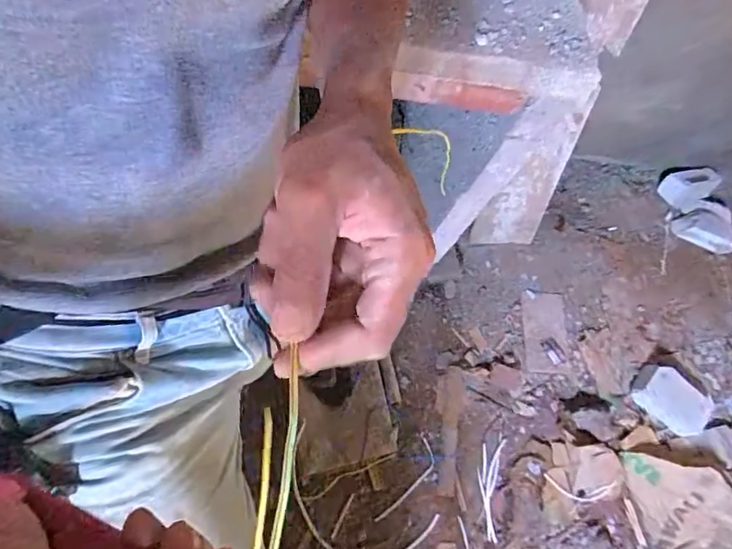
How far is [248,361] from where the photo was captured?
50.0 centimetres

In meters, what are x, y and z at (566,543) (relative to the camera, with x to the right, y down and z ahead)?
(0.516, 0.684, 1.351)

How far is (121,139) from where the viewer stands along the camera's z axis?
0.851ft

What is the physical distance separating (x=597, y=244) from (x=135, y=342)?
161.5 centimetres

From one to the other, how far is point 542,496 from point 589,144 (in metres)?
1.159

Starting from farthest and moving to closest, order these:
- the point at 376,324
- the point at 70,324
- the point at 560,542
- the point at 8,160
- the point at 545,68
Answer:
the point at 560,542, the point at 545,68, the point at 70,324, the point at 8,160, the point at 376,324

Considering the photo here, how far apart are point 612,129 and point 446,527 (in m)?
1.343

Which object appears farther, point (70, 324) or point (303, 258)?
point (70, 324)

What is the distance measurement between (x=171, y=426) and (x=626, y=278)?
5.442 ft

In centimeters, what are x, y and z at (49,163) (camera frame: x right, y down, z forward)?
(-17.0, -6.0, 26.2)

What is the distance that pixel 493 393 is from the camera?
1.488 metres

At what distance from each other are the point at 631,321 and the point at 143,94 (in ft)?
5.654

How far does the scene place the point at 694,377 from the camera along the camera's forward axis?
1.562 m

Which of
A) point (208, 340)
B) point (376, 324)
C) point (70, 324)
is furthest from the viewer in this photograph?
point (208, 340)

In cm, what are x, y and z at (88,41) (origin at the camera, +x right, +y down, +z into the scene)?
(-11.6, -9.7, 19.8)

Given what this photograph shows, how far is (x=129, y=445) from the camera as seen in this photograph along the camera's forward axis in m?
0.417

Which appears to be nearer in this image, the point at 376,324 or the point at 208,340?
the point at 376,324

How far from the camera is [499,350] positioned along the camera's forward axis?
1.536 m

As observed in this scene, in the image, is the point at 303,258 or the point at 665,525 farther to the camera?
the point at 665,525

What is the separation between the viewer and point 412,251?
0.749 feet

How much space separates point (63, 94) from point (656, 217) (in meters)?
1.961

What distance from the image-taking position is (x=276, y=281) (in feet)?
0.766

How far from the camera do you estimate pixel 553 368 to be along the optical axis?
1.544 meters
